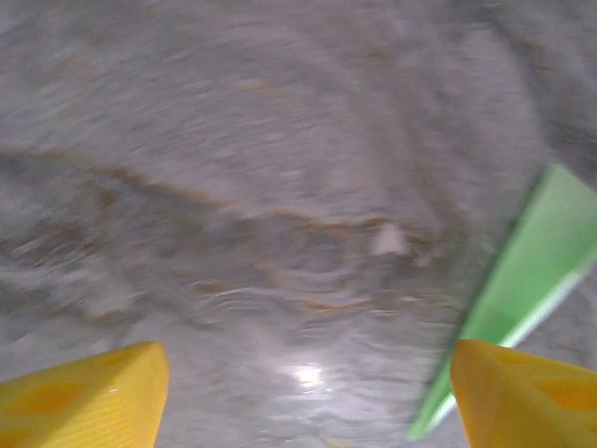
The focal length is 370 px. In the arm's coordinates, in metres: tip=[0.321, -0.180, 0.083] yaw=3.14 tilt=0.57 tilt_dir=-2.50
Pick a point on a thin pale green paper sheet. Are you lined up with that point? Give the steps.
Thin pale green paper sheet: pixel (550, 251)
Going straight down, the gripper lands at: (231, 289)
Error right in the image ≈ 0.233 m
Error up in the image ≈ -0.006 m, ignoring height (the point only appears above the landing spot because of the viewpoint)
Image right, in the arm's axes = (cos(yaw), sin(yaw)) = (cos(3.14), sin(3.14)) = (-1.000, 0.002)
Image up, in the arm's axes = (-sin(yaw), cos(yaw)) = (-0.002, -1.000)
Move = error right × image right + error up × image up = 0.233 × (-1.000, 0.002) + (-0.006) × (-0.002, -1.000) = (-0.233, 0.006) m
Goal = tip + move = (0.321, -0.180) + (-0.233, 0.006) = (0.088, -0.174) m
Length of the move = √((-0.233)² + 0.006²) = 0.233 m
Lined up (within 0.02 m)? 0.233 ≥ 0.02, so no
